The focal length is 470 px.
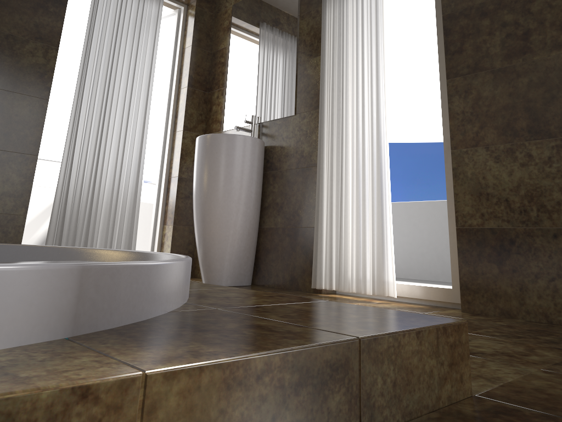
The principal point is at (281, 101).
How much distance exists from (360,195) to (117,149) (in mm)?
1689

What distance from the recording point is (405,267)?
507 cm

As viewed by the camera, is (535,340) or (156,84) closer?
(535,340)

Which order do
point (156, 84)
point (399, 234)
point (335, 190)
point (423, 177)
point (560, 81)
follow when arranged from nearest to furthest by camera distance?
point (560, 81) < point (335, 190) < point (156, 84) < point (399, 234) < point (423, 177)

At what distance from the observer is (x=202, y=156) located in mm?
2970

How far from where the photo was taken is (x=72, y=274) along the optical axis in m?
0.60

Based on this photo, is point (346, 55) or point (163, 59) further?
point (163, 59)

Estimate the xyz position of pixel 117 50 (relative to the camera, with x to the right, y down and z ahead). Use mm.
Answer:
(-1157, -365, 3362)

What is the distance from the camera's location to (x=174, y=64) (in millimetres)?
3970

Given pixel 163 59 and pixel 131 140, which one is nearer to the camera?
pixel 131 140

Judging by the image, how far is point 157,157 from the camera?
3776 millimetres

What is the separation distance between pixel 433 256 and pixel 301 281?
2.65 m

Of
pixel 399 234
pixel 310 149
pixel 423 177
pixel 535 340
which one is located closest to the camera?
pixel 535 340

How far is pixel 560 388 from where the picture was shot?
3.01ft

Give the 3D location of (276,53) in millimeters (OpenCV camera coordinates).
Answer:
(-29, -346, 3375)

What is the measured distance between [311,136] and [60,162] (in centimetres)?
367

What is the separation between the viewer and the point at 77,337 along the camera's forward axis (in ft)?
1.93

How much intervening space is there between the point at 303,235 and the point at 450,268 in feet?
8.59

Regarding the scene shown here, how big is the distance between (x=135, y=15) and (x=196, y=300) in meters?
2.87

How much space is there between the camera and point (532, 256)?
1.91 m

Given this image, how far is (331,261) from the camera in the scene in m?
2.55

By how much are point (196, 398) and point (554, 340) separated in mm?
1412

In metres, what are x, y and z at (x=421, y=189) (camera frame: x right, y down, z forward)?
(4.79, 3.00, 16.20)
